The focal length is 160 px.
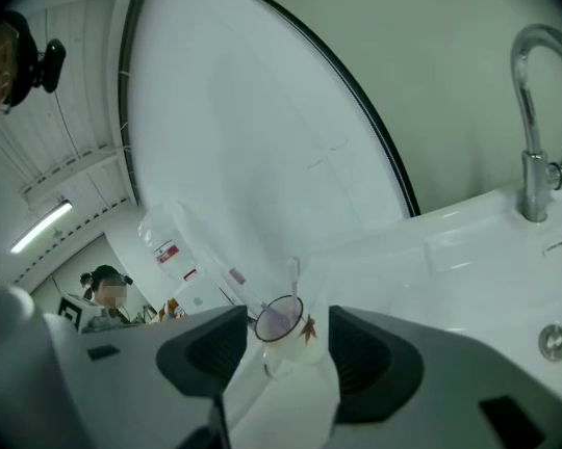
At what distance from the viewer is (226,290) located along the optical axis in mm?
1306

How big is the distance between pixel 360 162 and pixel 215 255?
106.6 cm

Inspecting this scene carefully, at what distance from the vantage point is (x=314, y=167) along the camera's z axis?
0.346m

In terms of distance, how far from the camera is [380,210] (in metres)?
0.301

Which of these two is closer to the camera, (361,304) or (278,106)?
(361,304)

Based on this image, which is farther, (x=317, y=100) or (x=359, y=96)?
(x=359, y=96)

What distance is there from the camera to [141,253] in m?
2.616

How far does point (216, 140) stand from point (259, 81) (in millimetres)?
262

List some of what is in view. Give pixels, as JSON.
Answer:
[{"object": "cup", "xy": [283, 332]}]

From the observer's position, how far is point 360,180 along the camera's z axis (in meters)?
0.299

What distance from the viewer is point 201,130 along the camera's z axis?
1.694ft

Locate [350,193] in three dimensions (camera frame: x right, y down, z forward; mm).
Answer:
(151, -67, 326)

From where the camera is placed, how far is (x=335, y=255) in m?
0.385

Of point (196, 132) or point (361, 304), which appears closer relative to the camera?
point (361, 304)

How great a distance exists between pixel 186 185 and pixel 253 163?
23.56 inches

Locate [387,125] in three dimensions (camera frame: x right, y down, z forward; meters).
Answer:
(0.270, -0.252, 0.317)

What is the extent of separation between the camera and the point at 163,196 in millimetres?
1287

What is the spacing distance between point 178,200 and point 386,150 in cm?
124.6
